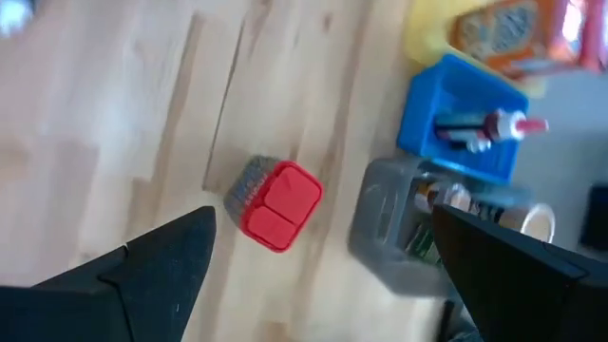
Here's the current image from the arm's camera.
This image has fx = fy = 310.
How far does the arm still need to advance before the fingertips are even with the red-lidded spice tin near (276, 203)? Tell me briefly. Still 11.7 cm.
Can you confirm the red-lidded spice tin near (276, 203) lies to the right of the end effector? Answer yes or no. no
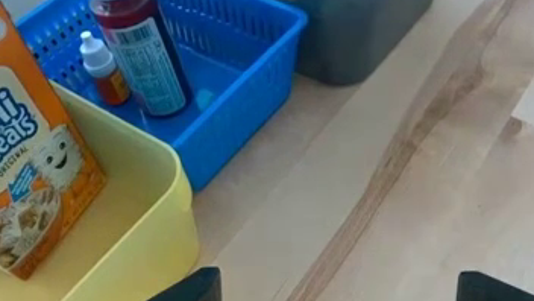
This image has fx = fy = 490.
How far does the arm still need to advance before the fingertips are even with the yellow tray near (134, 254)? Tell me briefly. Still 7.9 cm.
Can you confirm the yellow tray near (134, 254) lies to the right of the end effector? Answer yes or no. no
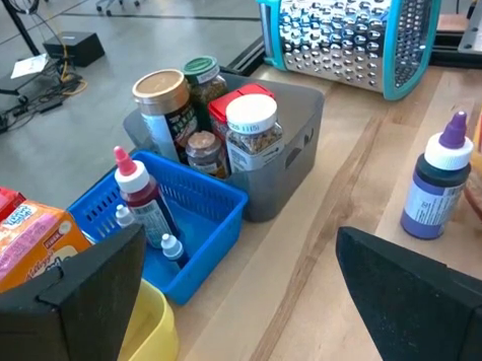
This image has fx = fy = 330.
How far does the arm still need to advance before the fingertips are even with the purple bottle near (434, 187)? Tell me briefly. Still 12.6 cm.
Can you confirm the purple bottle near (434, 187) lies to the right of the end effector? Answer yes or no. yes
